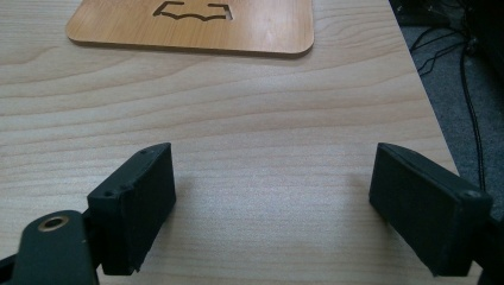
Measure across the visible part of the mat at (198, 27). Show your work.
Real size: about 14.1 cm
Edges: (67, 27), (313, 27)
Apparent size = 313 - 67 = 246 px
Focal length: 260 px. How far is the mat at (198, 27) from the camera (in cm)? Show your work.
Depth = focal length * real size / apparent size = 260 * 14.1 / 246 = 14.9 cm
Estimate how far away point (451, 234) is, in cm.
6.0
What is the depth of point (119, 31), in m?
0.14
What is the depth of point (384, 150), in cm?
8.2
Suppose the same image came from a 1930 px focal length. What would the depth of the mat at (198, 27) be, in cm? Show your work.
Depth = focal length * real size / apparent size = 1930 * 14.1 / 246 = 110.6 cm
